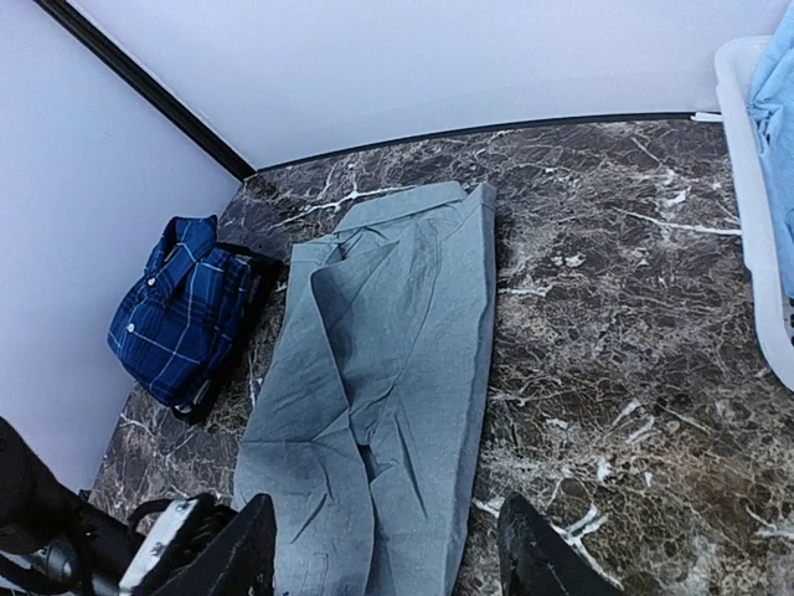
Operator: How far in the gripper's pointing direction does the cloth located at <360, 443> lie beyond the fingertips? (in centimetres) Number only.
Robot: 18.4
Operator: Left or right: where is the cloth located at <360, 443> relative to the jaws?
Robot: left
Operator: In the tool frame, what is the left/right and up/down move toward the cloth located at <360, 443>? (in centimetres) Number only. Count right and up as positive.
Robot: [-2.2, -16.0]
